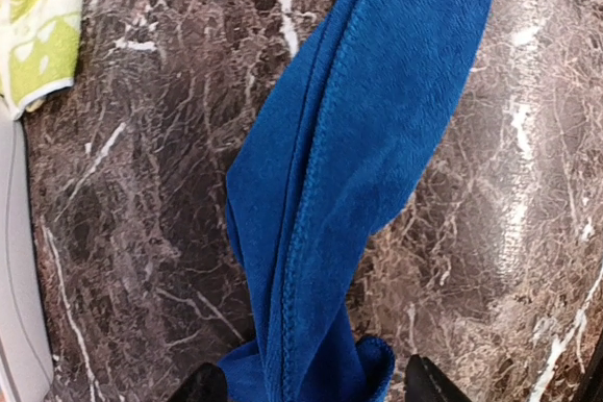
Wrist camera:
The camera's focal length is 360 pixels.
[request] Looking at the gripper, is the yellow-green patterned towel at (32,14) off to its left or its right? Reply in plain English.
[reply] From what I can see, left.
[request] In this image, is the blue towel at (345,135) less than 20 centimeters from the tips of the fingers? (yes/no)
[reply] Yes
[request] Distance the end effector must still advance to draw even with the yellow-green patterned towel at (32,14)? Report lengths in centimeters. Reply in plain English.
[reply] Still 18.1 centimeters.
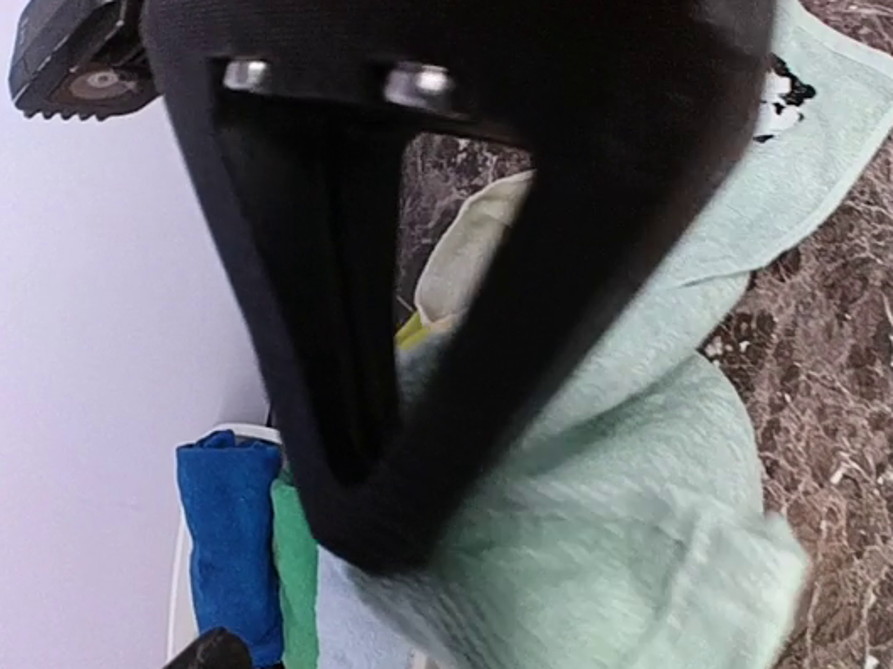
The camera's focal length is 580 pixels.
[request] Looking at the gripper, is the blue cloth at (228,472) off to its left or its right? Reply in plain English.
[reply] From what I can see, left.
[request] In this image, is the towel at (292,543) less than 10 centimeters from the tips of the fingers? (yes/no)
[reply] No
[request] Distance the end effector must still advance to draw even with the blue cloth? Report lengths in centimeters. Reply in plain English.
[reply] Still 21.4 centimeters.
